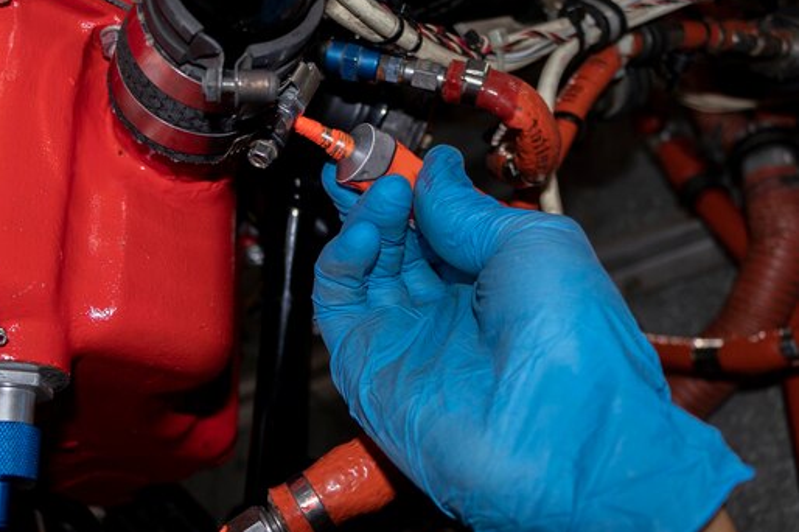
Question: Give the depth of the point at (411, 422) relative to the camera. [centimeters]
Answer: 54.6 centimetres

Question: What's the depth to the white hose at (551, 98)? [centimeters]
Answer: 65.3 centimetres

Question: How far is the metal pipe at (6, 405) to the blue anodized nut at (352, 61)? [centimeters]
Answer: 19.2 centimetres

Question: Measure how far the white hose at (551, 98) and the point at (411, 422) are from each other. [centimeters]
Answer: 17.9 centimetres

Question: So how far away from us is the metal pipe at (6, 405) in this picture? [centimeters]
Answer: 54.3 centimetres

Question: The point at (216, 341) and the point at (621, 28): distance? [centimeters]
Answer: 24.1 centimetres

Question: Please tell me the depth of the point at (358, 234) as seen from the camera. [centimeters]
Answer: 56.3 centimetres

